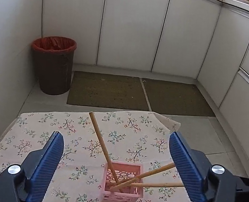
**The spot at <54, 71> vs the floral-cloth table @ <66, 200>: is the first one nearer the camera?**
Nope

**The spot at <122, 25> vs the spot at <204, 103>: is the first one nearer the camera?**
Yep

**The spot at <49, 159> vs the red liner @ <54, 43>: is the first one nearer the camera?**
Yep

**The spot at <224, 56> vs the spot at <81, 62>: is the first one nearer the camera?**
Yep

